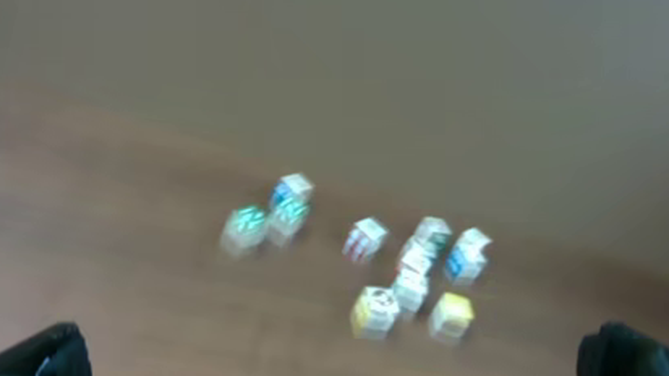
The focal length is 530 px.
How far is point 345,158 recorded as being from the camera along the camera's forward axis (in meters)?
0.726

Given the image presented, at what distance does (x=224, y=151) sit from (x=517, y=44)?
1.305ft

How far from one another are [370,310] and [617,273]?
50.7 centimetres

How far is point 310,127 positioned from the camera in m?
0.697

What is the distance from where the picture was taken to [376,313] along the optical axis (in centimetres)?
50.3

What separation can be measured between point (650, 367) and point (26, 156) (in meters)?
0.591

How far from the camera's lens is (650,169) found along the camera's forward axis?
76.1cm

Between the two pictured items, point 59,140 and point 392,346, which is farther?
point 59,140

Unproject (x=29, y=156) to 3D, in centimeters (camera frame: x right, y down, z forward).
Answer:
(-31.4, -3.3, 54.3)

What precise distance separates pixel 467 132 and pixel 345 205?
195mm

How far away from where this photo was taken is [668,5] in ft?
2.055

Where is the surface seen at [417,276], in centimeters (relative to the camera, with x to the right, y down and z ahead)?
(8.8, 9.3, 56.2)

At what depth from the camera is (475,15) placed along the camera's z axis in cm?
62.4

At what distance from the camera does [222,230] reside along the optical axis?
1.825ft

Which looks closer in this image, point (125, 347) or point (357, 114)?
point (125, 347)

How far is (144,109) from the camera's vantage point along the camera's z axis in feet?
2.202

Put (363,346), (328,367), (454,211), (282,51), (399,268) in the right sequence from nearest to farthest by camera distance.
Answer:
(328,367) < (363,346) < (399,268) < (282,51) < (454,211)

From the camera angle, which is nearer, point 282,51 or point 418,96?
point 282,51

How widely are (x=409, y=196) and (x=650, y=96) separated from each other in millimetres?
354

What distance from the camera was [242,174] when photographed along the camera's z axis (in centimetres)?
65.6

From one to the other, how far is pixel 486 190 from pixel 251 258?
0.388m

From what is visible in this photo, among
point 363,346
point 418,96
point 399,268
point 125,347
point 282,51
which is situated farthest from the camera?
point 418,96

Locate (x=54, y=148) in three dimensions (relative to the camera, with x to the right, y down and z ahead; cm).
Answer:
(-30.1, -4.3, 56.7)
